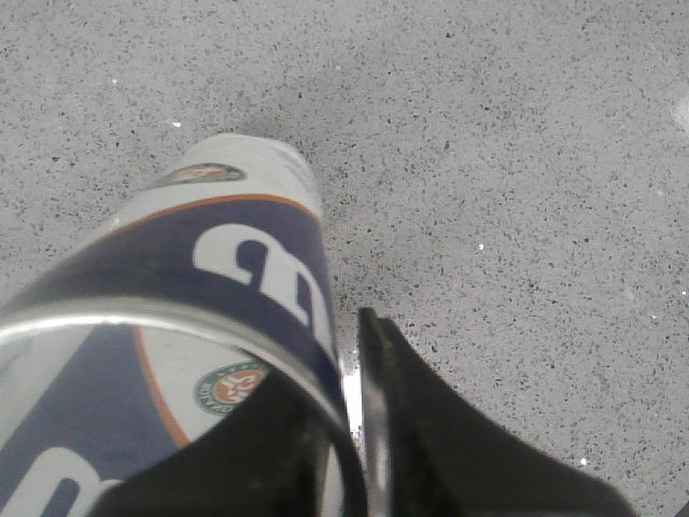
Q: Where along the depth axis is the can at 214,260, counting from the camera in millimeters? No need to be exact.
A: 101
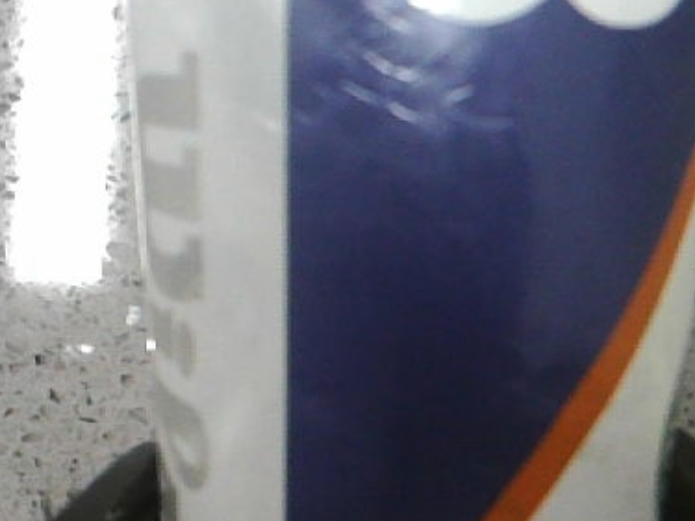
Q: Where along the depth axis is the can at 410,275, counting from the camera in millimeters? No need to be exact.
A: 74
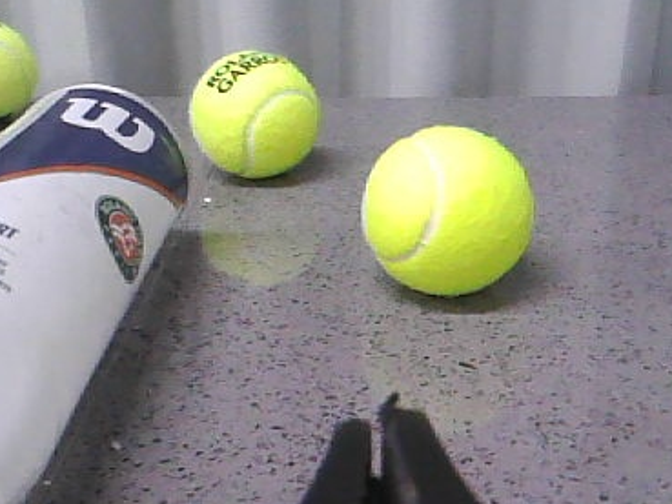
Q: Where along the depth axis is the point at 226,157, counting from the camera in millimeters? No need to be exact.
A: 462
